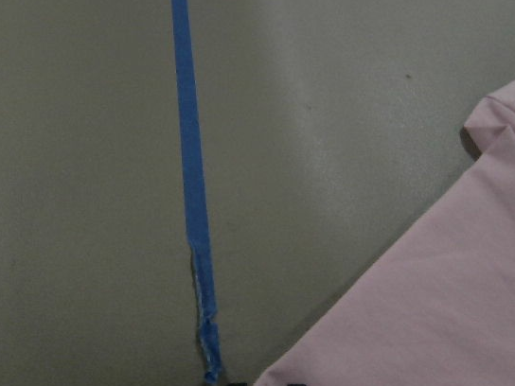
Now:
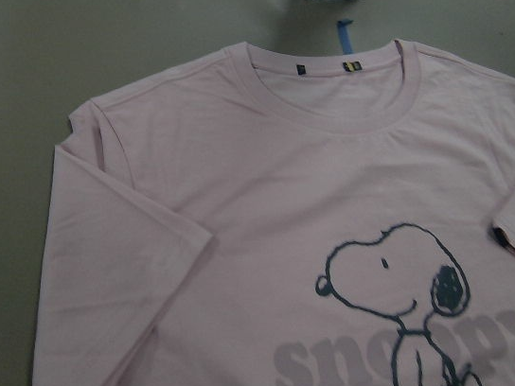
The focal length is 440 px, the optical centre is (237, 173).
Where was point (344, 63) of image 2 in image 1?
out of view
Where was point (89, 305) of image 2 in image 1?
out of view
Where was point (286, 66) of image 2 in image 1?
out of view
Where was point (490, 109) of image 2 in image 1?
out of view
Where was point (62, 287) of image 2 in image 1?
out of view
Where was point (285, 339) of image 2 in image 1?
out of view
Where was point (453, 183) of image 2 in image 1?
out of view
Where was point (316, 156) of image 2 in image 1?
out of view
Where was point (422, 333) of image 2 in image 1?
out of view
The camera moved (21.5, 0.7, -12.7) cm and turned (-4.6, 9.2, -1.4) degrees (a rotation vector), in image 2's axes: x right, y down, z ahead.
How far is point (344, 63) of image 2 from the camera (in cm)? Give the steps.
Match in image 1: out of view, so can't triangulate
Depth by eye ≈ 43.0 cm
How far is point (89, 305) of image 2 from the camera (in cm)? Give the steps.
Match in image 1: out of view, so can't triangulate
Depth by eye ≈ 30.1 cm
